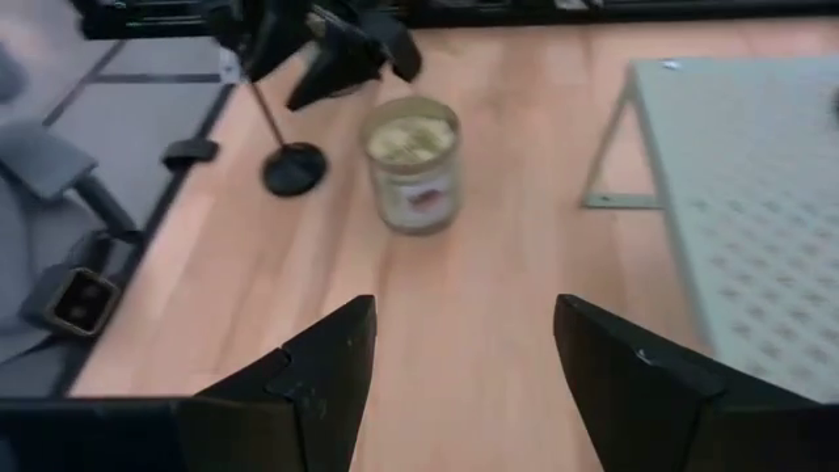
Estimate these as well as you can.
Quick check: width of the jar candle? I'd estimate 69mm.
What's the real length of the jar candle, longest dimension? Estimated 112mm.
